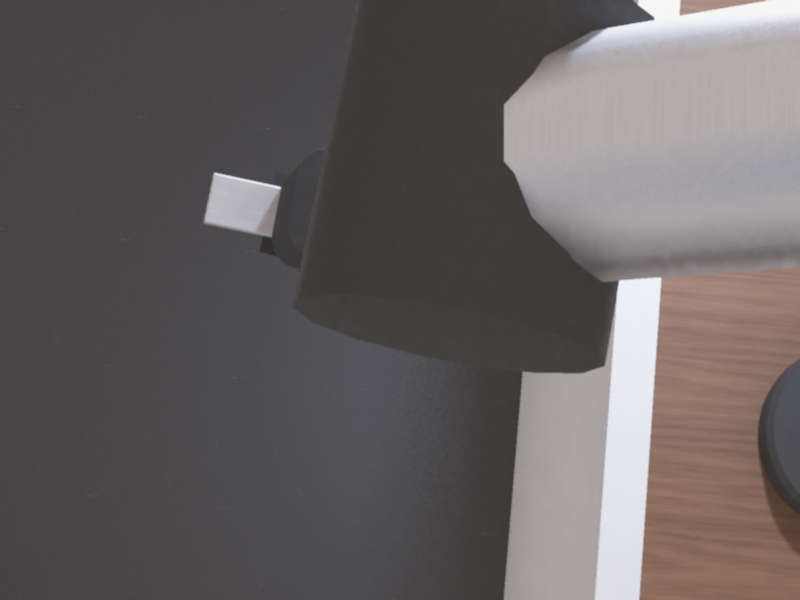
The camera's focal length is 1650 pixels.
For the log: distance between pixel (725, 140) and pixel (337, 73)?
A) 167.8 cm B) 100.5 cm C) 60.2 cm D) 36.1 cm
A
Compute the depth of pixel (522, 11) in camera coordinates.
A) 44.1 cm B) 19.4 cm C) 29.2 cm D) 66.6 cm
A
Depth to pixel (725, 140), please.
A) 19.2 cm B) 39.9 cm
B
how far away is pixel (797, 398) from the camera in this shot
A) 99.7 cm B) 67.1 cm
A
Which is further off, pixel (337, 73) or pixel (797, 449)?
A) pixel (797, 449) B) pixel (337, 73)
B
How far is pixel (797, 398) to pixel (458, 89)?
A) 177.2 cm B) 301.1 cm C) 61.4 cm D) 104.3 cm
C
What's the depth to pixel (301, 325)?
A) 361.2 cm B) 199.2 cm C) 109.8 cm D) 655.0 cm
B
